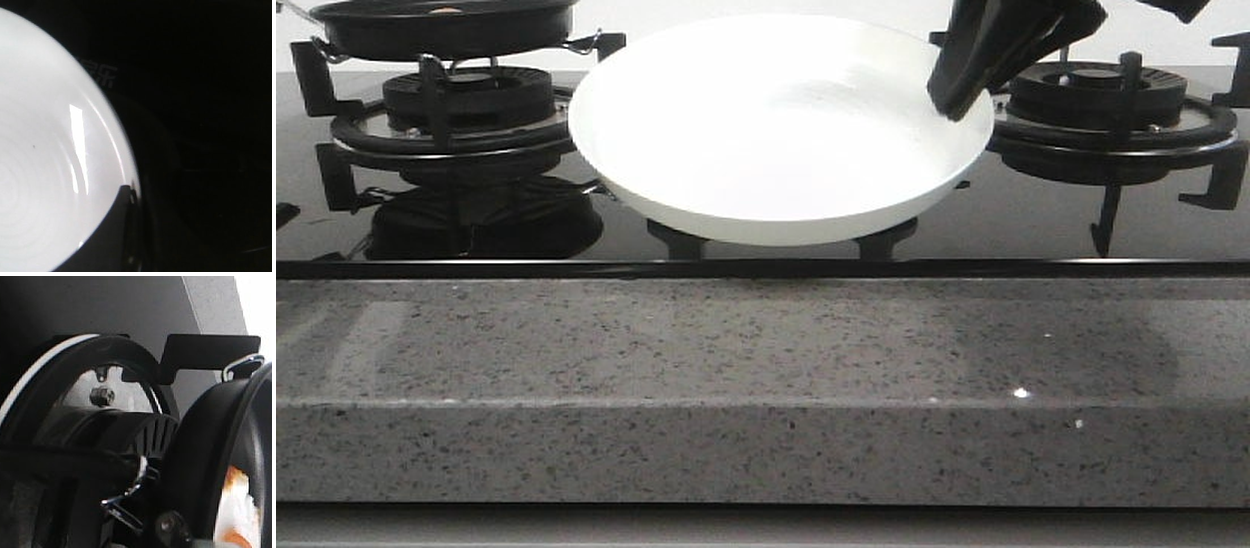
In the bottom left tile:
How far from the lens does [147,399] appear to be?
0.285m

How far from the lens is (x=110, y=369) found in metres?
0.250

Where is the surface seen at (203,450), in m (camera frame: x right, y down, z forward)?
(0.021, 0.012, 0.171)

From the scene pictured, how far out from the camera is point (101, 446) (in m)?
0.216

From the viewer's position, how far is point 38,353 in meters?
0.216

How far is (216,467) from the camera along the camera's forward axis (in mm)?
166

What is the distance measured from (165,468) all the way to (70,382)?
0.206 feet

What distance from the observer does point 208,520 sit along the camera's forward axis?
15.9 cm

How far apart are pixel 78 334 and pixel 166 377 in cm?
4.8

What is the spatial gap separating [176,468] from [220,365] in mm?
92

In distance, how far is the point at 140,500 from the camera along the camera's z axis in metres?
0.175

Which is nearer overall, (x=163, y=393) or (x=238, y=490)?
(x=238, y=490)

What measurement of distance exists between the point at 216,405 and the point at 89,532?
0.065 metres

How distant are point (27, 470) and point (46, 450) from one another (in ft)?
0.054

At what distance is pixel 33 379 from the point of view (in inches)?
7.99

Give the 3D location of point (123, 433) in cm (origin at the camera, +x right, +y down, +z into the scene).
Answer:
(-0.5, 0.9, 21.9)

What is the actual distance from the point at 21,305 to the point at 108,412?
0.190 ft

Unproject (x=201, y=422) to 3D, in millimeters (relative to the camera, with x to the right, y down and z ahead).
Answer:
(22, 4, 179)

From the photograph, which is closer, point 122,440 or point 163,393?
point 122,440

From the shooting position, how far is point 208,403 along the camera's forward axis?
18.6 centimetres
